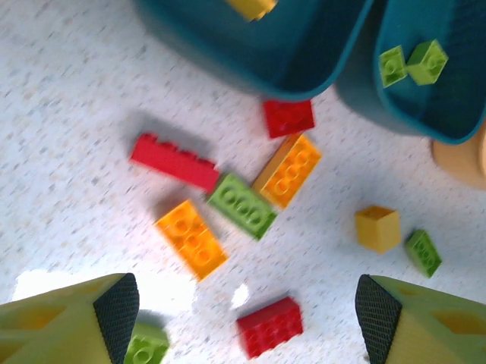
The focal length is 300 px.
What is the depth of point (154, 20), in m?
0.17
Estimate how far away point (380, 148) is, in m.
0.33
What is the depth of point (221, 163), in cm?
25.8
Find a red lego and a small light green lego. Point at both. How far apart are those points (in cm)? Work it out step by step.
Red lego: pixel (270, 326), depth: about 28.0 cm
Small light green lego: pixel (237, 201), depth: about 25.9 cm
Offset in the image plane: about 12.5 cm
Depth offset = 28.0 - 25.9 = 2.1 cm
Distance = sqrt(offset in the image plane^2 + depth offset^2) = sqrt(12.5^2 + 2.1^2) = 12.7 cm
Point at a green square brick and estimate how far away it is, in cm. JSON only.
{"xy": [421, 249], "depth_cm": 37.1}
